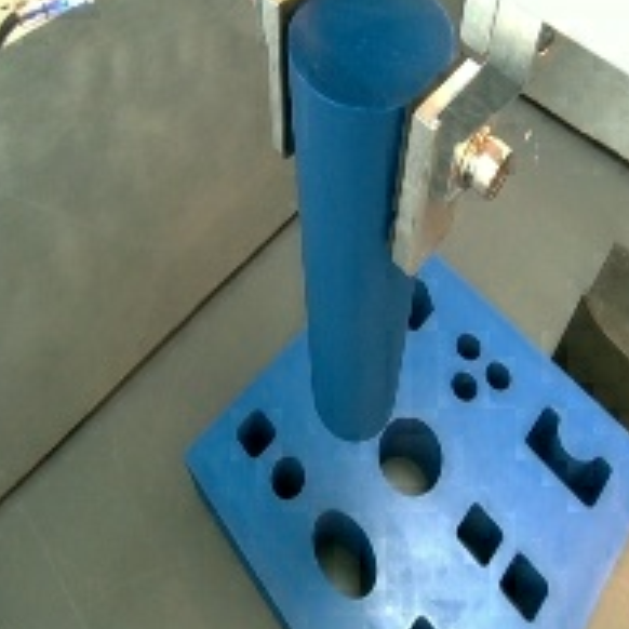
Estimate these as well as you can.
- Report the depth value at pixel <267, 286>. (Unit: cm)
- 48.0 cm
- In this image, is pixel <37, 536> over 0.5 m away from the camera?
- no
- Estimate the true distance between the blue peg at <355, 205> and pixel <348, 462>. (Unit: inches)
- 9.0 in
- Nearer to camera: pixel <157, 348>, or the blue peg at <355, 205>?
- the blue peg at <355, 205>
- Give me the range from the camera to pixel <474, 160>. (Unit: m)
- 0.116 m
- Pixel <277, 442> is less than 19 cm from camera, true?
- no
